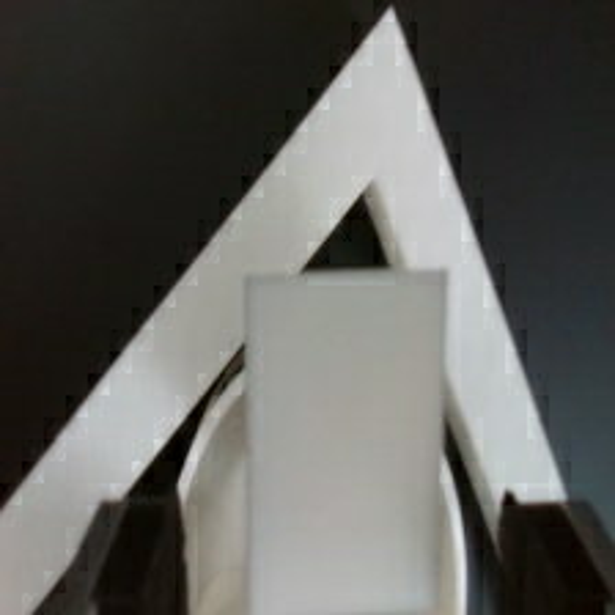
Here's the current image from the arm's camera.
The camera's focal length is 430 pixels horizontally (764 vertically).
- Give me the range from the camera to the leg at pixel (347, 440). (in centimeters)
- ~8.5 cm
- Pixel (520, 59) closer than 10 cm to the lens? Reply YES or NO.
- NO
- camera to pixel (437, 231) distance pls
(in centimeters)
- ~13.3 cm
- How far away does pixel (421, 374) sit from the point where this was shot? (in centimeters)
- ~8.5 cm
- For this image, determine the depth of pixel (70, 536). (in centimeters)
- ~13.4 cm
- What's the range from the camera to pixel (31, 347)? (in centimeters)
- ~15.8 cm
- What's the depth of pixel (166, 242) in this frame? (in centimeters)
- ~15.8 cm
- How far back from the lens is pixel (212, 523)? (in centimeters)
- ~15.7 cm
